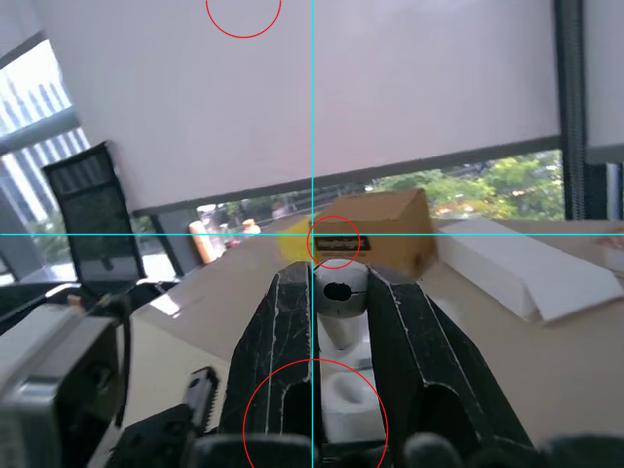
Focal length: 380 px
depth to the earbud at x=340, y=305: 9.5 centimetres
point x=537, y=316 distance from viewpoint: 32.8 centimetres
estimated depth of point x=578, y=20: 55.4 centimetres
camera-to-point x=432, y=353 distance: 6.3 centimetres
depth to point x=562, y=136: 63.5 centimetres
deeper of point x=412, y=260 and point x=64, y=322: point x=412, y=260
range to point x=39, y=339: 10.6 centimetres
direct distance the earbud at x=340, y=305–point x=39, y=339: 8.6 centimetres
